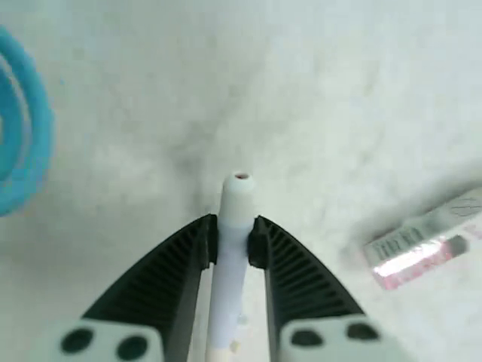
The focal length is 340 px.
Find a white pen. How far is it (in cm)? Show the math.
Pixel: (227, 286)
Edge pixels: (214, 265), (246, 270)
Size in pixels = sqrt((246 - 214)^2 + (270 - 265)^2) = 32 px
Actual size ≈ 1.3 cm
Depth = focal length * actual size / size in pixels = 340 * 1.3 / 32 = 13.8 cm
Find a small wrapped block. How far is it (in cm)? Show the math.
Pixel: (417, 245)
Edge pixels: (419, 216), (443, 263)
Size in pixels = sqrt((443 - 419)^2 + (263 - 216)^2) = 53 px
Actual size ≈ 2.3 cm
Depth = focal length * actual size / size in pixels = 340 * 2.3 / 53 = 14.8 cm
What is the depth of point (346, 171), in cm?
15.0
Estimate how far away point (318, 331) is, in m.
0.07
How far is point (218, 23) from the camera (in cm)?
12.8
